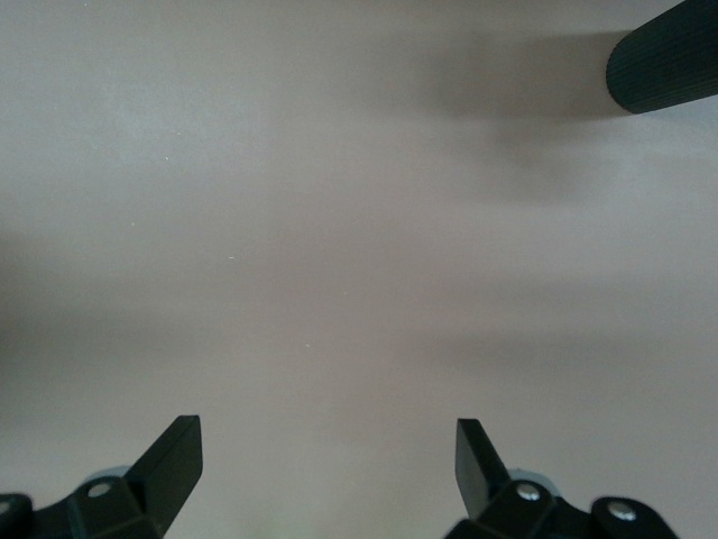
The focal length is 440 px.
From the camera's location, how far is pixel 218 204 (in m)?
0.547

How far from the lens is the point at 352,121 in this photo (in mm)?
528

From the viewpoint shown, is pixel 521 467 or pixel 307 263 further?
pixel 521 467

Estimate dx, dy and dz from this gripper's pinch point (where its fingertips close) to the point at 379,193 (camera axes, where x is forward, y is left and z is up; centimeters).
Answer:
(38.1, -3.3, 15.7)

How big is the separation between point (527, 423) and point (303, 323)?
343 mm

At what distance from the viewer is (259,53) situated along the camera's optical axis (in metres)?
0.513

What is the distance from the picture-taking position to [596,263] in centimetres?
56.2

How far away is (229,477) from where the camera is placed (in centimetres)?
62.0

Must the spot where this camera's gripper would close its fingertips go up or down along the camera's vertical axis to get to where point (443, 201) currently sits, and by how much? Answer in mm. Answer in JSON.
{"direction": "up", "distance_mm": 147}

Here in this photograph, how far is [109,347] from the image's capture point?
582mm

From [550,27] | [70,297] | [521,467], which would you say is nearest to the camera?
[550,27]

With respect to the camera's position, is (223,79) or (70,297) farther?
(70,297)

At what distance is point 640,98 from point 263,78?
43.3 centimetres

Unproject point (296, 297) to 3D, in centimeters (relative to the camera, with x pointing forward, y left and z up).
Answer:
(57.0, 8.5, -3.4)

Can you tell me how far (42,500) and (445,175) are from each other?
28.79 inches

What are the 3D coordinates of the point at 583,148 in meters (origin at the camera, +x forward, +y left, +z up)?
(0.535, -0.276, 0.152)

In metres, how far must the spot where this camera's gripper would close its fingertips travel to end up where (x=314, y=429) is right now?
0.474

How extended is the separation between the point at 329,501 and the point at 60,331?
44.1cm

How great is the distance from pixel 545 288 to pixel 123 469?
25.23 inches

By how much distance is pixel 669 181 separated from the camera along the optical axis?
54.3 cm

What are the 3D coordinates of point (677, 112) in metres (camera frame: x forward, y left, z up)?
(0.528, -0.387, 0.195)

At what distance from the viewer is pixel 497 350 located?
585 mm

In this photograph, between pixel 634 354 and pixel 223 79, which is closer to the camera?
pixel 223 79

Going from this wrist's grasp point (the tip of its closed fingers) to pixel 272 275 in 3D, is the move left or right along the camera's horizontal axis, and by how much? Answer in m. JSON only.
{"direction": "left", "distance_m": 0.106}

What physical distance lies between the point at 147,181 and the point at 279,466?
42.6cm

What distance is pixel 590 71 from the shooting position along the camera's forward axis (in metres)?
0.518

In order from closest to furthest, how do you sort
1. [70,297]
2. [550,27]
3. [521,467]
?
1. [550,27]
2. [70,297]
3. [521,467]
